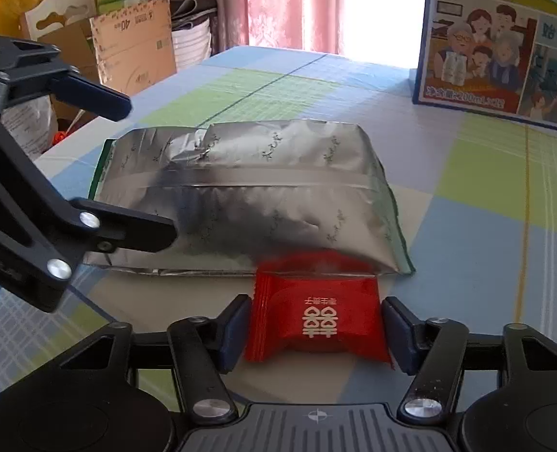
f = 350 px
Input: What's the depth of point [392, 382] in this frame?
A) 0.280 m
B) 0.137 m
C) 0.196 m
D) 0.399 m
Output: B
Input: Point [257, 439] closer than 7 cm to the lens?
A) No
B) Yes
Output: B
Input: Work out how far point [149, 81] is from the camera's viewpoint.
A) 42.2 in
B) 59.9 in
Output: A
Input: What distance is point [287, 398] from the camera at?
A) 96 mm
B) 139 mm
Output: B
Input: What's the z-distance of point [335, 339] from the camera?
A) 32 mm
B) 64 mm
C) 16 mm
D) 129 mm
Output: D
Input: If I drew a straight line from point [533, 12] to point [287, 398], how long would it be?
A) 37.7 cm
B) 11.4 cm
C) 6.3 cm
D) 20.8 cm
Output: A
